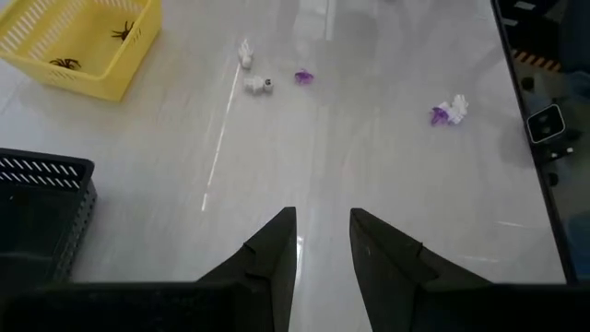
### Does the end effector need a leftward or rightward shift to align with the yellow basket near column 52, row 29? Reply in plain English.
The yellow basket near column 52, row 29 is positioned to the gripper's left.

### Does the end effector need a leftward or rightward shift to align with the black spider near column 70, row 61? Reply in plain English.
The black spider near column 70, row 61 is positioned to the gripper's left.

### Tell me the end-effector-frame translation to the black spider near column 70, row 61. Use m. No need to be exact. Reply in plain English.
In the end effector's own frame, reaching the black spider near column 70, row 61 takes a move of 0.26 m to the left, 0.06 m up and 0.25 m forward.

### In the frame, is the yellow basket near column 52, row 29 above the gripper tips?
Yes.

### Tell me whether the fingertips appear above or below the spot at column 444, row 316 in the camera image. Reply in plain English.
In the camera image, the fingertips are above the spot at column 444, row 316.

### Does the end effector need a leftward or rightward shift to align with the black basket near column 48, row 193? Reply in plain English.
The black basket near column 48, row 193 is positioned to the gripper's left.

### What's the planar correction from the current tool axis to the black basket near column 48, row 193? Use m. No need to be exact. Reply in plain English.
To center the black basket near column 48, row 193 on the tool axis, the gripper moves 0.24 m to the left and 0.06 m down.

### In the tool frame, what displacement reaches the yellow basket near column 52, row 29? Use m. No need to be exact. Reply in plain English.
The TCP reaches the yellow basket near column 52, row 29 after a tool-frame translation of 0.28 m to the left, 0.09 m up and 0.26 m forward.

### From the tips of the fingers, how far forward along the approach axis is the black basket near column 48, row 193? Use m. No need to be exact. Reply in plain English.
Along where the gripper points, the separation between its tips and the black basket near column 48, row 193 is 0.15 m.

